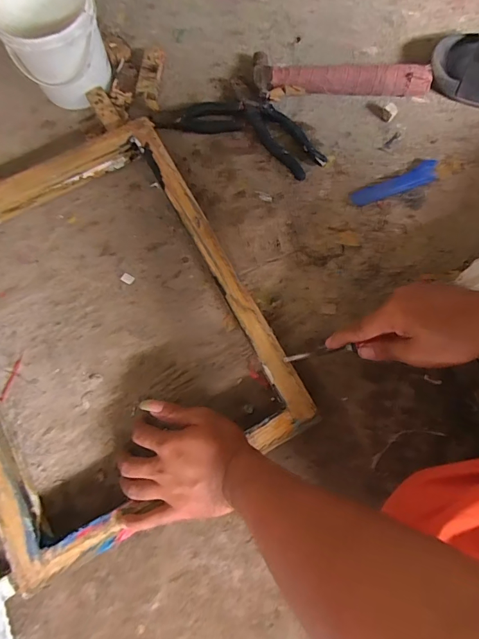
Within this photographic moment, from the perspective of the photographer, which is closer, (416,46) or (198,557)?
(198,557)

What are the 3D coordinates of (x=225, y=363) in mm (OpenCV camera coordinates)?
(-18, 54, 482)

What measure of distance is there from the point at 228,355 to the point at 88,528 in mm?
237

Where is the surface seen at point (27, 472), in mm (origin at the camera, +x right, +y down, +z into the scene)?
(-246, 177, 451)

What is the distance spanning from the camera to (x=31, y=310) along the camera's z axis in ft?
1.625

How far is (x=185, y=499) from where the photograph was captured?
39.6cm

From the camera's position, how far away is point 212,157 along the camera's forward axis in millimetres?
545

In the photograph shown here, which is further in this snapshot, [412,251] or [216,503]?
[412,251]

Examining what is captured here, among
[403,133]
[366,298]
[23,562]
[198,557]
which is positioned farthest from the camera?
[403,133]

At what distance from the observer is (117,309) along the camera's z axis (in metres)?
0.504

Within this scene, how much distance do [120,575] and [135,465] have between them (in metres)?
0.133

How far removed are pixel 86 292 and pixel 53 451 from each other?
0.199 meters

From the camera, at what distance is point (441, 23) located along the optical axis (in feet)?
1.957

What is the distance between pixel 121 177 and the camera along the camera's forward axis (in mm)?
531

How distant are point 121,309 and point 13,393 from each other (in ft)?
0.534

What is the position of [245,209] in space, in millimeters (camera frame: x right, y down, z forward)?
(8, -155, 531)

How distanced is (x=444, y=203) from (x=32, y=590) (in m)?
0.669

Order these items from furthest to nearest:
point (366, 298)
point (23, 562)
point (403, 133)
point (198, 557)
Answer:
point (403, 133), point (366, 298), point (198, 557), point (23, 562)

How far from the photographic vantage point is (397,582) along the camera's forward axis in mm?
189

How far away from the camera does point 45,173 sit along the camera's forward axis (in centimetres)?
48.0

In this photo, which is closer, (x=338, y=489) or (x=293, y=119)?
(x=338, y=489)

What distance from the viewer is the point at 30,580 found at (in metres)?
0.396
